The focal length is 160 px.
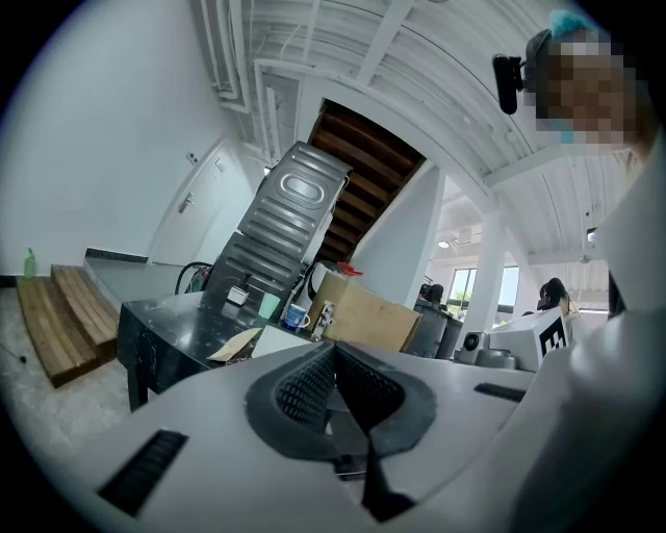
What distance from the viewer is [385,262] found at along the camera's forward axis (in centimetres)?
163.0

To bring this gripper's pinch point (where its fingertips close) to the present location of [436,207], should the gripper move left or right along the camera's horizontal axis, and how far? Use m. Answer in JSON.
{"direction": "right", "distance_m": 0.931}

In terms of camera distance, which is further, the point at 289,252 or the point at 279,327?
the point at 289,252

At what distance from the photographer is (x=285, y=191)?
0.956 meters

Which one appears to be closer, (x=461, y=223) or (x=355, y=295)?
(x=355, y=295)

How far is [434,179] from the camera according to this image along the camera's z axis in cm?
134.7

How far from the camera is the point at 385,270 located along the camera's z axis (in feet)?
5.137

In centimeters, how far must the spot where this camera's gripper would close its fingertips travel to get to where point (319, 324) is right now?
59.5

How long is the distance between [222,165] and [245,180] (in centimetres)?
89.0

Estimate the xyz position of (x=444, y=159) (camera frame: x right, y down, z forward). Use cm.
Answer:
(109.3, -105.1, 117.2)

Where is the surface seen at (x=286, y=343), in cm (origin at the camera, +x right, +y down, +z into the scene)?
(-17.5, 28.7, 54.1)

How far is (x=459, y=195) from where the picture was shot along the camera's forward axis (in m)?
2.284

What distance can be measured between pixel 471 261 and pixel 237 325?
17.290 feet

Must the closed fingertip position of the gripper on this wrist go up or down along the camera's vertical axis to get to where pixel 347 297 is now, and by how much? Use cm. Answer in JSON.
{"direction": "down", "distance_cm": 9.7}

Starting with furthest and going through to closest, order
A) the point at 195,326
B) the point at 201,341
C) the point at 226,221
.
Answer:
1. the point at 226,221
2. the point at 195,326
3. the point at 201,341

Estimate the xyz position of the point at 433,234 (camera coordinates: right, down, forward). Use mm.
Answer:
(855, -273, 1199)

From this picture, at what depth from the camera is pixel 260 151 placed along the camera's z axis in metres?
2.111

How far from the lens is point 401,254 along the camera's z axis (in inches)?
55.97

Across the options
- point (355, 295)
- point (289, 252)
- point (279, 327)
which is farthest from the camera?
point (289, 252)

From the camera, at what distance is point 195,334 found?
9.83 inches

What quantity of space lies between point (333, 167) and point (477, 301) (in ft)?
5.934

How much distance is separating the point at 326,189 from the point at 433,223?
951 mm

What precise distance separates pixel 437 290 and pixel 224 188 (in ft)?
11.455

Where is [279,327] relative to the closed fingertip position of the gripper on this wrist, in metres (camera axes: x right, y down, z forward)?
(-0.223, 0.189, 0.473)

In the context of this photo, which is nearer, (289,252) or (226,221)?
(289,252)

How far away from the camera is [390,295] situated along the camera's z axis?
1.299m

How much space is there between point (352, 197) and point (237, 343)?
81.14 inches
